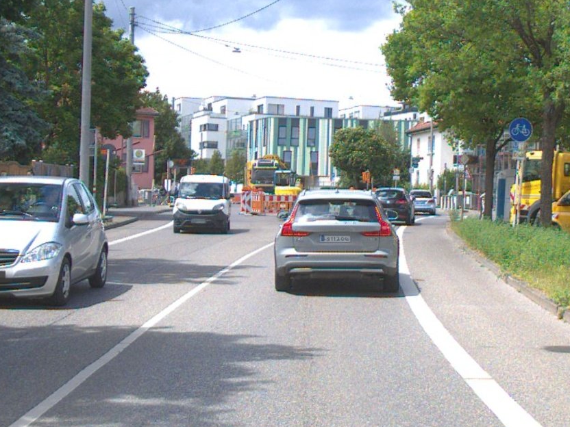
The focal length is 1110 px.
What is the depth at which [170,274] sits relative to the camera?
1937 centimetres

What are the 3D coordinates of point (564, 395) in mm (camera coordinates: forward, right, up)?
(8381, 2114, -1316)

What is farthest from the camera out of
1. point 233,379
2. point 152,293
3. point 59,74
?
point 59,74

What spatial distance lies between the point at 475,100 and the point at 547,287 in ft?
88.9

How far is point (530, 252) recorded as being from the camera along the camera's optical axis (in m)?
18.3

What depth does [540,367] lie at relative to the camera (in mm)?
9646

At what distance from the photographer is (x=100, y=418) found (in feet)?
23.9

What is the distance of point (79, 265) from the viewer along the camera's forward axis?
48.1 feet

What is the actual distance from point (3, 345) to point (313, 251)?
5570 millimetres

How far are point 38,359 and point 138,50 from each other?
46.9 meters

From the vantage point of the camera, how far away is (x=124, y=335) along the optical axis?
11317 mm

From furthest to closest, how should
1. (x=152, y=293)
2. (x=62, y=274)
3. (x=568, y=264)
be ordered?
(x=568, y=264)
(x=152, y=293)
(x=62, y=274)

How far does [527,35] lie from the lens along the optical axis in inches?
1073

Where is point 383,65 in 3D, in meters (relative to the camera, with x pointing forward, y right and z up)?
(45.07, 4.06, 5.79)

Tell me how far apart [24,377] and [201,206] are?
26.9 metres

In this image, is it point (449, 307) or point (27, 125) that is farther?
point (27, 125)

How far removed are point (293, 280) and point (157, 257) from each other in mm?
8441

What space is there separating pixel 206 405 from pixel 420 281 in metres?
10.8

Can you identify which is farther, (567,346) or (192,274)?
(192,274)

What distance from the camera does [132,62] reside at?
53918mm

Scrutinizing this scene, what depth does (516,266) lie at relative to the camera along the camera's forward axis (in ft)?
60.9

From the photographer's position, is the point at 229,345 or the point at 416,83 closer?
the point at 229,345

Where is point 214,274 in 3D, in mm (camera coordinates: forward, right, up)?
(19511, -1241, -1025)
